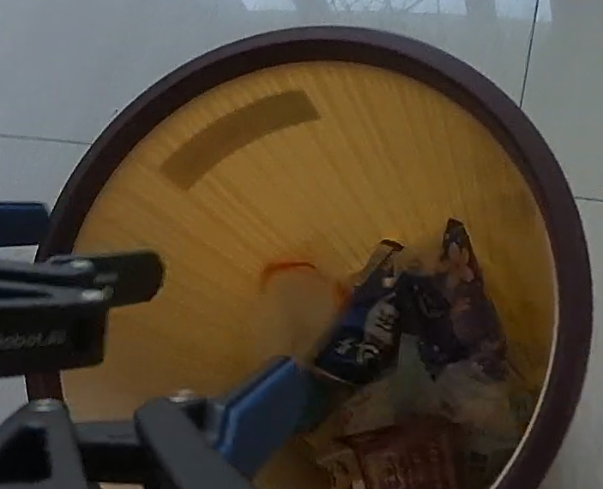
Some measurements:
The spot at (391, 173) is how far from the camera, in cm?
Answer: 36.4
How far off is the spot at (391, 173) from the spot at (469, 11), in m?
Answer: 0.293
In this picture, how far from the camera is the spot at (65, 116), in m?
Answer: 0.721
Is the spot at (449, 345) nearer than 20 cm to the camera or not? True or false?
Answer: False
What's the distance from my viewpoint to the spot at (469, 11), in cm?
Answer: 56.9
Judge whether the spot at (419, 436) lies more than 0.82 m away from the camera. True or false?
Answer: False
